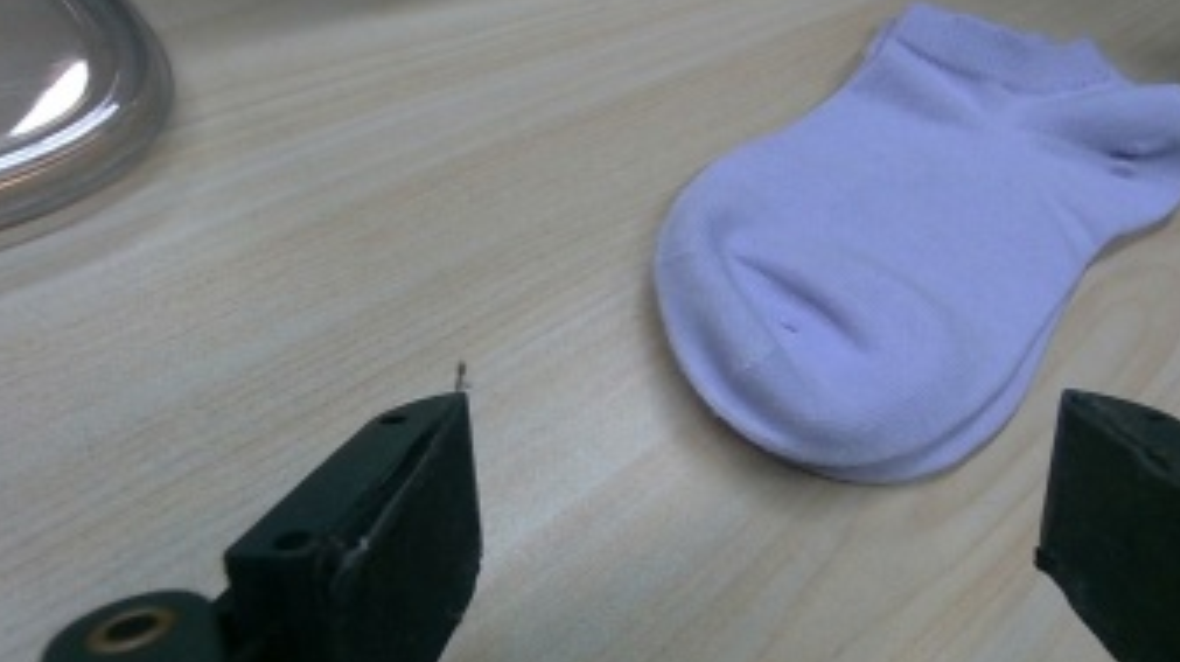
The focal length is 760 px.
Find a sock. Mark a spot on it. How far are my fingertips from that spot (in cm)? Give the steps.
Where the fingertips would meet: pixel (768, 429), depth ≈ 11.4 cm
Sock: pixel (880, 243), depth ≈ 18.9 cm
Forward = object depth − fingertip depth = 18.9 − 11.4 = 7.5 cm
Right of the fingertips ≈ 3.4 cm
Down from the fingertips ≈ -4.1 cm
Straight-line distance = √(forward² + right² + down²) = √(7.5² + 3.4² + (-4.1)²) = 9.2 cm
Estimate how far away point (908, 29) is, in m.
0.231
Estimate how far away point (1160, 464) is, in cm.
7.6
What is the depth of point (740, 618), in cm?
13.0
